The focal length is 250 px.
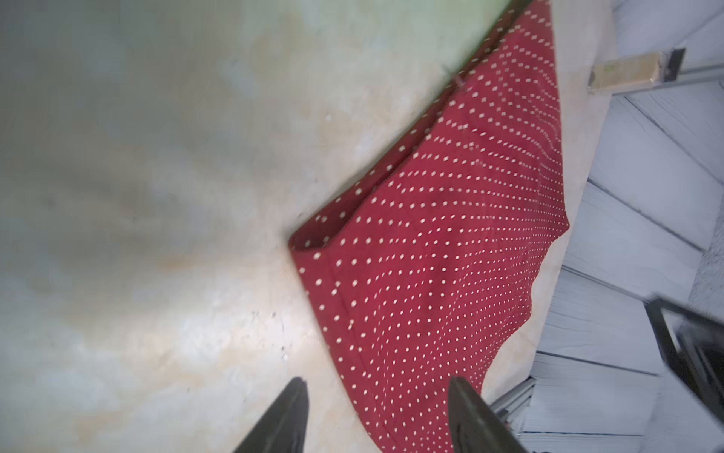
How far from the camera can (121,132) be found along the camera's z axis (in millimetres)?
96

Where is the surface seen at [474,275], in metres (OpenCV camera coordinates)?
(0.126, 0.046, 0.295)

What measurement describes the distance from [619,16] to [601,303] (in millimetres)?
551

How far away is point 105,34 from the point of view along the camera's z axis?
89 millimetres

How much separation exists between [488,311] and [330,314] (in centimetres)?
26.5

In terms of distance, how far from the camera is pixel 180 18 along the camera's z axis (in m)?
0.100

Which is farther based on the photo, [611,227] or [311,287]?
[611,227]

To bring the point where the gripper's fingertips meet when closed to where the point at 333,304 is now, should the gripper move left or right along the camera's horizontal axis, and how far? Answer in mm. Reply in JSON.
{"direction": "left", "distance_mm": 22}

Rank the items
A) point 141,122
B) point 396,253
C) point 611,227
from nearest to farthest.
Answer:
point 141,122 < point 396,253 < point 611,227

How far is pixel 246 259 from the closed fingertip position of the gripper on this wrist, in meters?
0.085

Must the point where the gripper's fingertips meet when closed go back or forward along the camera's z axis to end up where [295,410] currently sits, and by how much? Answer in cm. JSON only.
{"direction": "back", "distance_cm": 1.8}

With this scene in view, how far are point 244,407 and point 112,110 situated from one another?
0.153 meters

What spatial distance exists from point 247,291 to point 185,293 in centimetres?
2.9

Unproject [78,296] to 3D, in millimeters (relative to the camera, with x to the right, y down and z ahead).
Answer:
(-111, 22, 97)

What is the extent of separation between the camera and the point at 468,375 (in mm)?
337

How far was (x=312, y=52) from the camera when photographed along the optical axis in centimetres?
13.6

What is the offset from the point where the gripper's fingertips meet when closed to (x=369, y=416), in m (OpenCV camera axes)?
(0.002, 0.096, 0.121)

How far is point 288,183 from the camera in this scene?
0.143m

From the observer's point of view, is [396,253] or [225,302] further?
[396,253]

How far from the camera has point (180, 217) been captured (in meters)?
0.113

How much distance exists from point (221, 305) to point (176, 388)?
42 millimetres

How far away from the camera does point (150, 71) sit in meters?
0.098

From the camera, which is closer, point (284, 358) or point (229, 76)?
point (229, 76)

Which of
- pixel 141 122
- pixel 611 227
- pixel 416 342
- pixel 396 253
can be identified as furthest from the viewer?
pixel 611 227

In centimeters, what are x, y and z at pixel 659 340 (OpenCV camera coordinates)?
(29.5, 10.0, 25.3)

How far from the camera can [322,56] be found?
0.459 ft

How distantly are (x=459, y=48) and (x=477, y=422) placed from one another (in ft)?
0.811
